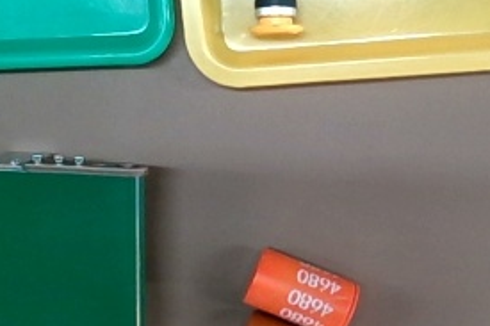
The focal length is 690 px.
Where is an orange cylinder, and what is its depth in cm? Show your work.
Location: (293, 291)
Edges: (255, 274), (352, 313)
Size in the image = √((352 - 255)² + (313 - 274)²) = 105 px
Actual size ≈ 8.0 cm
Distance from the camera = focal length · actual size / size in the image = 690 · 8.0 / 105 = 52.6 cm
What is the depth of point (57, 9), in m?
0.506
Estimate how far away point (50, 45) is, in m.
0.506
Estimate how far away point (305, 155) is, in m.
0.533
